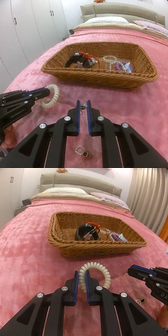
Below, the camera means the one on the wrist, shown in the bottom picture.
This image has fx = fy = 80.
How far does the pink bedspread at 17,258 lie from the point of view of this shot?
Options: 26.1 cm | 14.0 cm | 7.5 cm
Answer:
14.0 cm
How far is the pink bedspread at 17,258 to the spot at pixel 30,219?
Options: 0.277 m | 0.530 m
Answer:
0.277 m
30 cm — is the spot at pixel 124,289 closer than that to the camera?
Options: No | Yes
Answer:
Yes
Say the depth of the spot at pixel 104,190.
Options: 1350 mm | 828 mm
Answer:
1350 mm
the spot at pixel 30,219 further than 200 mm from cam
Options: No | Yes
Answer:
Yes
